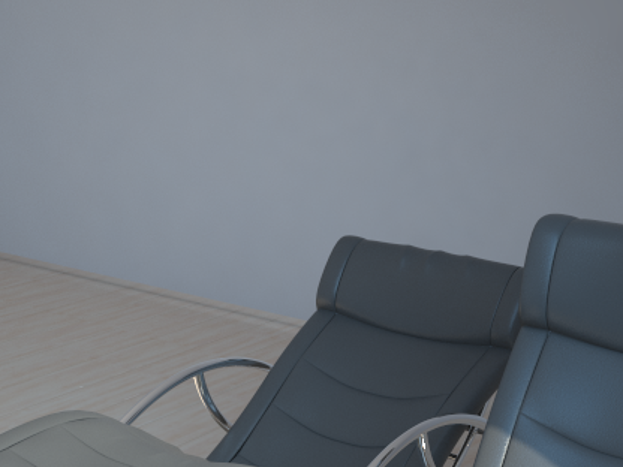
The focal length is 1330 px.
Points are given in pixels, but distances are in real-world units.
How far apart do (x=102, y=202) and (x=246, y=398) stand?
2.16 metres

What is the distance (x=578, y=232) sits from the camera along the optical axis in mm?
3339

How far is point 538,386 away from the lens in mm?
3285

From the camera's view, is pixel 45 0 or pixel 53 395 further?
pixel 45 0

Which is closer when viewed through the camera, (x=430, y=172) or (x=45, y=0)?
(x=430, y=172)

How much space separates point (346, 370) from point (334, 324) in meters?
0.22

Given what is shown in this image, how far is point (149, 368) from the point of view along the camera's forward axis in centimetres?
604

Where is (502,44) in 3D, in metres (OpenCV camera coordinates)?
(0.84, -0.84, 5.94)

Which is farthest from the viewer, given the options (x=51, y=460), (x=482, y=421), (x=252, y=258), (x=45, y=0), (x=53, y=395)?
(x=45, y=0)

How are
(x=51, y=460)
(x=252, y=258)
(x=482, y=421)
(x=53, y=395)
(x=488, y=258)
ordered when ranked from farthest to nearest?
(x=252, y=258)
(x=488, y=258)
(x=53, y=395)
(x=482, y=421)
(x=51, y=460)

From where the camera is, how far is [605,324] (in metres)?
3.27

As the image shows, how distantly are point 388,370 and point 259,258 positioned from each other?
2815 mm

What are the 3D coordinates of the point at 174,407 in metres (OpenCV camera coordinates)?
(-0.57, 0.73, 5.54)

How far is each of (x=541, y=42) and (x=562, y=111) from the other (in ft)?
1.03

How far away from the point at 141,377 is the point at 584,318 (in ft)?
9.87

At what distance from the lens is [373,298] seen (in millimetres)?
4322

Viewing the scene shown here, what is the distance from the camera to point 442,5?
6072 mm

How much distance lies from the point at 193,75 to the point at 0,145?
1.56 meters

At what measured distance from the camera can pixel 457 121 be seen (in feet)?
20.1

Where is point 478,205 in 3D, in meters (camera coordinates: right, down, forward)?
(0.76, -0.13, 6.13)

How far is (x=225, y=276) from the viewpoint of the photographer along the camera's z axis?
703cm

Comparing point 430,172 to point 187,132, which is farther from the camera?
point 187,132

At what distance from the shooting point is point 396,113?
6294 millimetres
